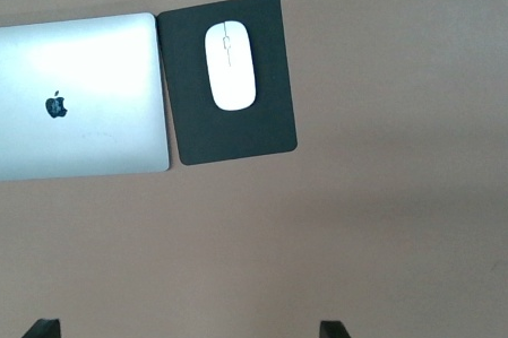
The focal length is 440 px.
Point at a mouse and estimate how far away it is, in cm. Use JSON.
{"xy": [230, 65], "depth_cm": 57.3}
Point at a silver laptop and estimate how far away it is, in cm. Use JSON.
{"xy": [57, 98], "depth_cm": 60.1}
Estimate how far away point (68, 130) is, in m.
0.609
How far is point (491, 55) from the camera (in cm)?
55.7
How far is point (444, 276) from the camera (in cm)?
62.1
